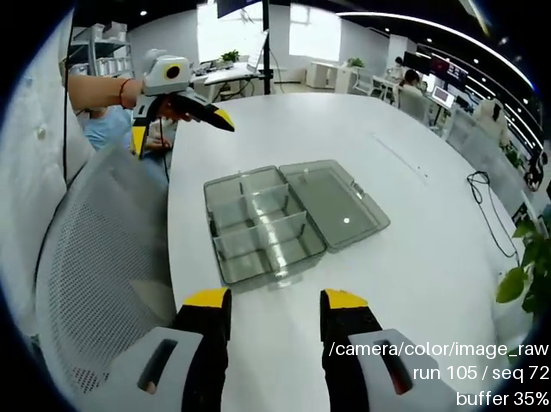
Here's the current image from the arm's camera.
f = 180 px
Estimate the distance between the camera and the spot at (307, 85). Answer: 392.6 centimeters
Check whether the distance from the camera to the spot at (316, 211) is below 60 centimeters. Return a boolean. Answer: True
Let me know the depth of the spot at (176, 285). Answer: 19.6 centimeters
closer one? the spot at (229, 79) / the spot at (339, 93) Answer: The spot at (229, 79)
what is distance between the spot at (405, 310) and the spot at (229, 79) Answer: 96.2 centimeters
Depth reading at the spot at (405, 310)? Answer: 16.8 centimeters
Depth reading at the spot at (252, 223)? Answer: 26.3 centimeters
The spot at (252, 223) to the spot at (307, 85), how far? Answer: 500.5 centimeters
